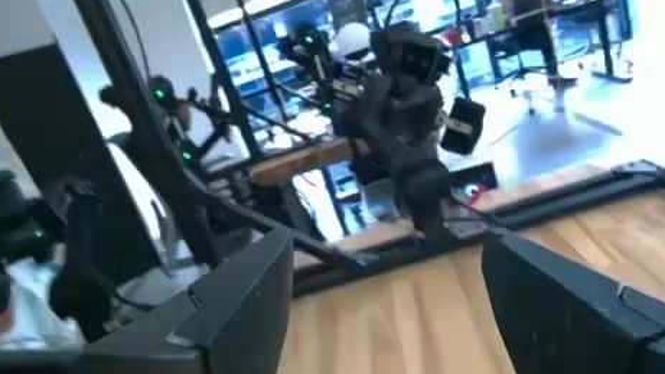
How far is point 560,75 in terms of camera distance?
464.2 cm

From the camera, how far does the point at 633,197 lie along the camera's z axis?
729 millimetres

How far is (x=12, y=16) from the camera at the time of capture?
3.052 meters

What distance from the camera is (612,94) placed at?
4206 millimetres

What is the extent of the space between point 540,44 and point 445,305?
4.684 metres

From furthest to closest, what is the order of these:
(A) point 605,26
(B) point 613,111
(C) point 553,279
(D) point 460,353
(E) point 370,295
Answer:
(A) point 605,26
(B) point 613,111
(E) point 370,295
(D) point 460,353
(C) point 553,279

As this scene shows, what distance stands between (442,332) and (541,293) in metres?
0.546

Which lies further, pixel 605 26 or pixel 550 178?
pixel 605 26

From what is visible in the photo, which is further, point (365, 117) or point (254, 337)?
point (365, 117)

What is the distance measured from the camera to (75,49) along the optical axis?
324.4cm

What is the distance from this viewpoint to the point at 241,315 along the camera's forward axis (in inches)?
2.76

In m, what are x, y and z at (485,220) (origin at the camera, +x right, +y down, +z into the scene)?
(0.259, 0.056, 0.782)

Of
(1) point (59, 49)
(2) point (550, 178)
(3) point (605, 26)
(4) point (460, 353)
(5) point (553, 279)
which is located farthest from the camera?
(3) point (605, 26)

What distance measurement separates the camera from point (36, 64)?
3.192 meters

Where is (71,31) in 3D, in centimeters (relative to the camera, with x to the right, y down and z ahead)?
(-175.9, -105.4, 321.4)

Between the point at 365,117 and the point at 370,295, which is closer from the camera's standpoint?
the point at 365,117

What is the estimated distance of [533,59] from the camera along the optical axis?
15.215ft

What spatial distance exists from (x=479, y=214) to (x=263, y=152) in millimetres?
1465

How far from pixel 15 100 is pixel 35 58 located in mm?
313

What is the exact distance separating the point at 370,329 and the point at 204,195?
33.1 cm

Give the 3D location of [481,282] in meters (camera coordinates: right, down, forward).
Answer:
(0.213, 0.136, 0.662)

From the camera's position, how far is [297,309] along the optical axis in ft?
2.525

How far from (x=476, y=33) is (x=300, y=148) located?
335.2 centimetres
